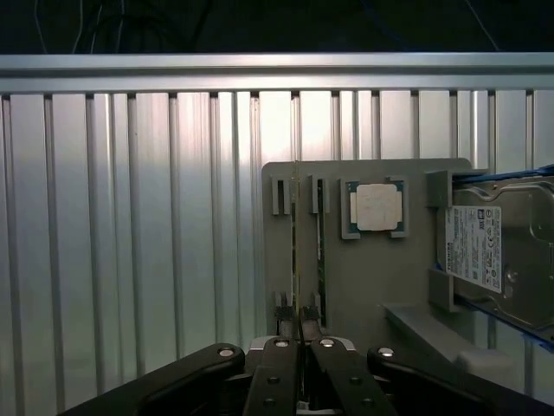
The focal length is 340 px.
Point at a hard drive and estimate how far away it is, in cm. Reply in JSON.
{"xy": [486, 251], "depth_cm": 25.3}
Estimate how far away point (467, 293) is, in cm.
28.0
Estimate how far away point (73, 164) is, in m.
0.330
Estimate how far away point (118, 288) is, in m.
0.333
